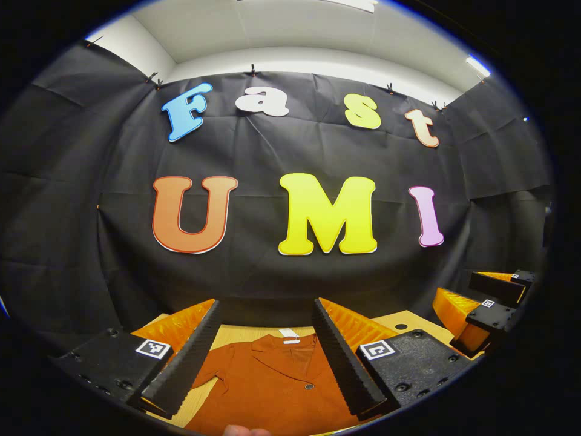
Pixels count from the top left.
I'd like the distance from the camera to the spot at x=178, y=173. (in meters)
0.603m.
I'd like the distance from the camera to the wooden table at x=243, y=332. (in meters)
0.556m.
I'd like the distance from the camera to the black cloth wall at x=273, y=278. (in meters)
0.580m.
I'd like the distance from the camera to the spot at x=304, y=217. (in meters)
0.608m.
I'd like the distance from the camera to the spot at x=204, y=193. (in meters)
0.599m.
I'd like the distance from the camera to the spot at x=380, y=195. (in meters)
0.647m.
